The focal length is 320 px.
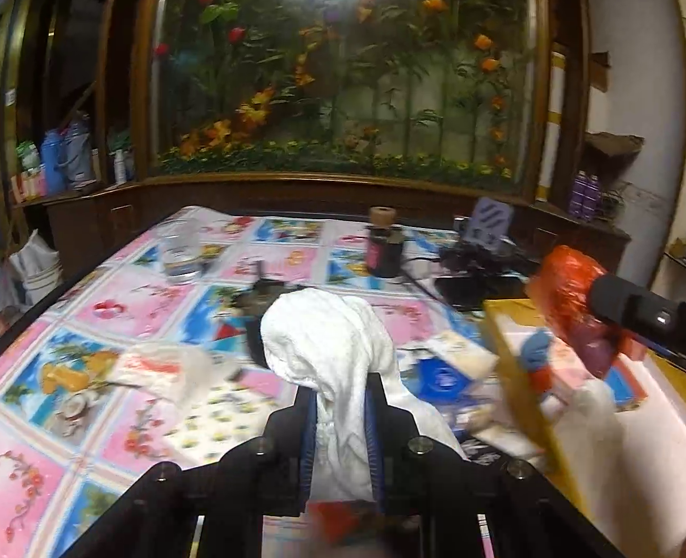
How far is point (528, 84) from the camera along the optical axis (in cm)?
112.1

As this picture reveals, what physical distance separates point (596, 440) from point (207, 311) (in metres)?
0.409

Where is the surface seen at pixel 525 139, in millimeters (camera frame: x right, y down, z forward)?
(847, -659, 1236)

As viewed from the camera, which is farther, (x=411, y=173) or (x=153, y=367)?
(x=411, y=173)

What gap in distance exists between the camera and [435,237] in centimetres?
63.3

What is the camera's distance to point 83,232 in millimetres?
1202

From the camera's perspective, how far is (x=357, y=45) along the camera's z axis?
1.094 meters

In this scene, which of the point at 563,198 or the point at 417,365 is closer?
the point at 417,365

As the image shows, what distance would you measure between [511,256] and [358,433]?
1.628 feet

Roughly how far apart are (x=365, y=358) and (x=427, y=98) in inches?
56.07

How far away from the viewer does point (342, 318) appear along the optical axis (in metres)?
0.123

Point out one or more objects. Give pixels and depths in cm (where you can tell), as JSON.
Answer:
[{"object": "cork lid", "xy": [383, 216], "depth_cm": 42.8}, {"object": "clear cup", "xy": [180, 257]}, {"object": "white cloth", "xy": [327, 344], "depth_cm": 11.3}, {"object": "yellow box", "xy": [511, 364], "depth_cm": 24.7}, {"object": "white printed plastic bag", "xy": [161, 370], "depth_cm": 23.1}]

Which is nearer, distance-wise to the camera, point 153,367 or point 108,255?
point 153,367

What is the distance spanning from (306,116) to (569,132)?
4.153 feet

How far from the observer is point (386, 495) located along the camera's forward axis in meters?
0.063

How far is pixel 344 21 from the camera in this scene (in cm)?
103.3

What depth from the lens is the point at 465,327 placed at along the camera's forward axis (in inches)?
14.02

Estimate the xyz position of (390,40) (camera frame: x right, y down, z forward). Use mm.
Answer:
(199, -1011, 1085)
